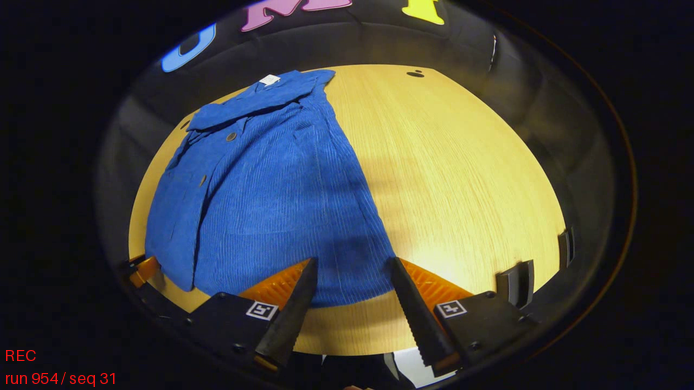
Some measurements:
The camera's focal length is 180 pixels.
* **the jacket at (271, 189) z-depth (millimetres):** 194
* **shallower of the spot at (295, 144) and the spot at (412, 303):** spot at (412, 303)
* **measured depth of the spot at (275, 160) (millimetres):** 217
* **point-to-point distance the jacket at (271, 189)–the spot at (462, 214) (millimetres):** 228
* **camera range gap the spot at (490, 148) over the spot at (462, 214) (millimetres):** 45
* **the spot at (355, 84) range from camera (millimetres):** 328
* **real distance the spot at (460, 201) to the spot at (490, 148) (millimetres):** 159
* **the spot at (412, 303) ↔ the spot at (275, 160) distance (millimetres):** 235
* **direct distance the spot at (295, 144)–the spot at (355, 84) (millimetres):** 264
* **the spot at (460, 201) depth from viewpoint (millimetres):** 175
